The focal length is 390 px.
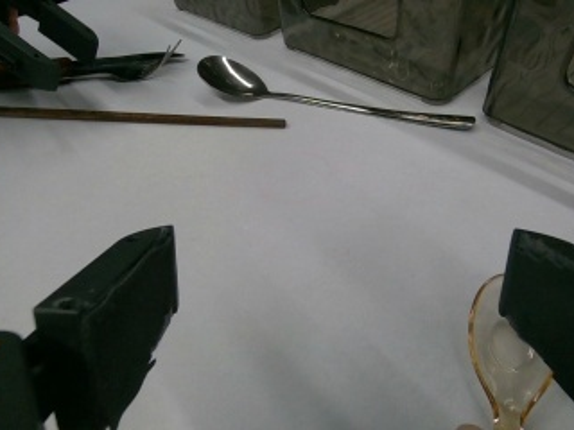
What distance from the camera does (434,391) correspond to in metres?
0.127

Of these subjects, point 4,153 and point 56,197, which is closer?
point 56,197

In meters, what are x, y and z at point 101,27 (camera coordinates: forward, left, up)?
(0.411, 0.194, 0.196)

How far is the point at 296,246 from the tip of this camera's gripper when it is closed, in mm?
66

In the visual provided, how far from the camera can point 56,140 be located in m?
0.273

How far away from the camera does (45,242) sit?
0.679 feet

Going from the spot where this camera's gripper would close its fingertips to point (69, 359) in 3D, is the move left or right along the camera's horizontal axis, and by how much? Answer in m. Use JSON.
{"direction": "left", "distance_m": 0.047}

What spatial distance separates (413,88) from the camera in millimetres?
235

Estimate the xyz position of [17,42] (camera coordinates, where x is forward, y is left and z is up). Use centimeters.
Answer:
(25.0, 17.0, 10.9)

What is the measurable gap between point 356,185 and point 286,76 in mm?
124

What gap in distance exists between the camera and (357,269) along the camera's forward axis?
0.163 m

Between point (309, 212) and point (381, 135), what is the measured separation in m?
0.068

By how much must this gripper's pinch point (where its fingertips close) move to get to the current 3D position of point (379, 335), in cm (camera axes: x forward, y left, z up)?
(3.1, -2.2, -3.8)

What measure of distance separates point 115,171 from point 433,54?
196 millimetres

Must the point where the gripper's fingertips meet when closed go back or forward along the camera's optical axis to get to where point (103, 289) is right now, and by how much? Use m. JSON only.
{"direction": "back", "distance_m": 0.045}

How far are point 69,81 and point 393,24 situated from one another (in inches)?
10.52

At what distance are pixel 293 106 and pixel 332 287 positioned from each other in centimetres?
13.8

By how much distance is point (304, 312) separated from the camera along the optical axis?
154mm

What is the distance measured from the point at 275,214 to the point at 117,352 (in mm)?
128

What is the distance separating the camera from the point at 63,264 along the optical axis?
0.194 m

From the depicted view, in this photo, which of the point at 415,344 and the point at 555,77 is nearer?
the point at 415,344

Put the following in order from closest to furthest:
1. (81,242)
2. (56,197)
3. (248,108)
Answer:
(81,242) → (56,197) → (248,108)

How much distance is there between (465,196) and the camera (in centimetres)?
18.0

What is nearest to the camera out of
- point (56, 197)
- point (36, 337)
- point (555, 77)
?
point (36, 337)

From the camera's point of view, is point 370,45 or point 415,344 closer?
point 415,344

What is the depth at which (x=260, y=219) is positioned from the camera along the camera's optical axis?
0.192 m

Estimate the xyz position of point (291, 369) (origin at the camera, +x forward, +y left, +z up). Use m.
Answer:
(0.140, -0.002, -0.056)
